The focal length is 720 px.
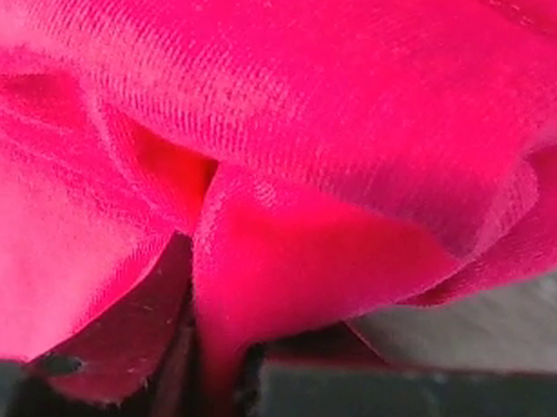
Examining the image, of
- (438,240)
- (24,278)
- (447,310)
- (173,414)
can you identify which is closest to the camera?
(173,414)

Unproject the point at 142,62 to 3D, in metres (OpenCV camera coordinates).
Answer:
(-0.016, -0.018, 0.085)

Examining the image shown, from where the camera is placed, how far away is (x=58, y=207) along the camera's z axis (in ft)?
0.566

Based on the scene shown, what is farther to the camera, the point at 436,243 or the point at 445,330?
the point at 445,330

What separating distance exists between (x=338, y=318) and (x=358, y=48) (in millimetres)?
34

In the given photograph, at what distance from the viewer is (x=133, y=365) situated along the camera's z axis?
7.4 centimetres

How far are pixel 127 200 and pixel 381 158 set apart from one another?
0.091 metres

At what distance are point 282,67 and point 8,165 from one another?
12.0 cm

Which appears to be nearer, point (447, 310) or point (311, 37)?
point (311, 37)

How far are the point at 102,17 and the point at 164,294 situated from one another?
1.51 inches

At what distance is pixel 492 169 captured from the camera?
0.078m

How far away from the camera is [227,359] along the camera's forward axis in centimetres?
8.2

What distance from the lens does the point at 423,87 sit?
0.077 m

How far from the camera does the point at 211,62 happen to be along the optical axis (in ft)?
0.265

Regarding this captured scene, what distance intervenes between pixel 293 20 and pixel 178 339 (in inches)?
1.53

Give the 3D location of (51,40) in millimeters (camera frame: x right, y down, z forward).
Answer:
(-30, -22, 91)

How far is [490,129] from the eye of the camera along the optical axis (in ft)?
0.253

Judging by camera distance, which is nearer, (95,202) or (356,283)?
(356,283)

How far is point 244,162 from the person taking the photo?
84 millimetres

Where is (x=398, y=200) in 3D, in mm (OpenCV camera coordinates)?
(13, -1, 80)

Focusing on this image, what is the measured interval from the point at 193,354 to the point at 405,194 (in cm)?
3.0

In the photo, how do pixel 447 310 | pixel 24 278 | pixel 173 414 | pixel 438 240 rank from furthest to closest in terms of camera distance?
pixel 24 278 > pixel 447 310 > pixel 438 240 > pixel 173 414

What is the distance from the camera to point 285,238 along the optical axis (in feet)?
0.283
